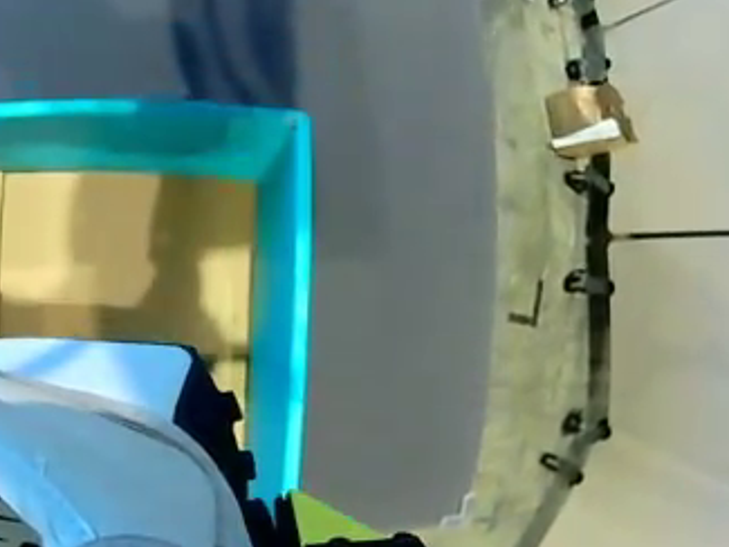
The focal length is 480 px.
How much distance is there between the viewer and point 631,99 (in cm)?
138.3

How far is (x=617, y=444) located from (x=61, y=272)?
1657mm

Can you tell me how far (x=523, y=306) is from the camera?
1.455 m

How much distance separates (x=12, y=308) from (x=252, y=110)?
0.253 m

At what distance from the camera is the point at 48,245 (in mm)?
311

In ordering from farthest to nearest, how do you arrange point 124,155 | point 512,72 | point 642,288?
point 512,72, point 642,288, point 124,155

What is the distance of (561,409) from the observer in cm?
152.5

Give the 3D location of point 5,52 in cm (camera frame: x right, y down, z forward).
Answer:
(-29.7, -20.8, 29.6)

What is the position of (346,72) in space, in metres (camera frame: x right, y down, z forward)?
(-0.009, -0.184, 0.411)

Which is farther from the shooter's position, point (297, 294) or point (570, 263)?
point (570, 263)

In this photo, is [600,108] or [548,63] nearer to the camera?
[600,108]

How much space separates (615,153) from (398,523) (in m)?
1.481

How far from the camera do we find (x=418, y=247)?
0.434 m

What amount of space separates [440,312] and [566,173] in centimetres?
131.7

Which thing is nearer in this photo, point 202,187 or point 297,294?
point 297,294

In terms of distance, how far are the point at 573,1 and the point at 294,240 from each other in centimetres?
198.3

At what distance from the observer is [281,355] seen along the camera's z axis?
268 mm

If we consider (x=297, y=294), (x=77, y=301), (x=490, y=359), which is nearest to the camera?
(x=297, y=294)

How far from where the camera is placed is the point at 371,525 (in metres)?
0.420

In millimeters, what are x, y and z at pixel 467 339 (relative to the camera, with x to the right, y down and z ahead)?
(103, 62, 456)

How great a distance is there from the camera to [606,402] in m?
1.497

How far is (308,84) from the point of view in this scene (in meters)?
0.397

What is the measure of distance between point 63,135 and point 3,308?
166 millimetres
